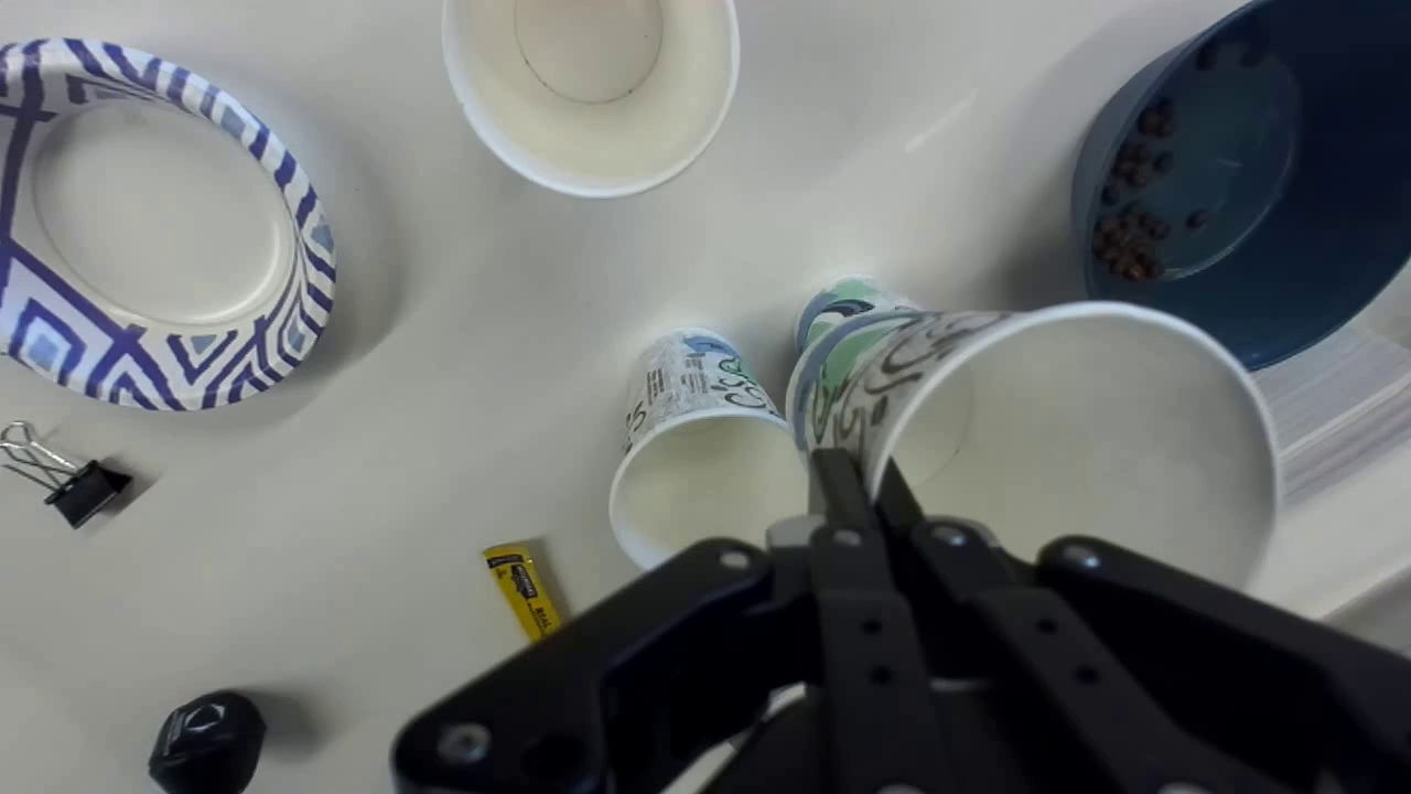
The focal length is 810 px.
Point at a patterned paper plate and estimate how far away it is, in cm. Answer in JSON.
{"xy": [163, 229], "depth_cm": 35.5}
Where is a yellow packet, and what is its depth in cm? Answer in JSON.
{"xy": [512, 560], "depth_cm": 46.9}
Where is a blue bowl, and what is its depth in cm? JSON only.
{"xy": [1241, 180], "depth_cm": 41.9}
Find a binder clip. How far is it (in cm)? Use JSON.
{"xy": [85, 486], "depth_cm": 39.8}
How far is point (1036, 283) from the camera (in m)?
0.437
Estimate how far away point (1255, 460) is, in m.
0.157
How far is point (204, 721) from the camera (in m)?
0.463
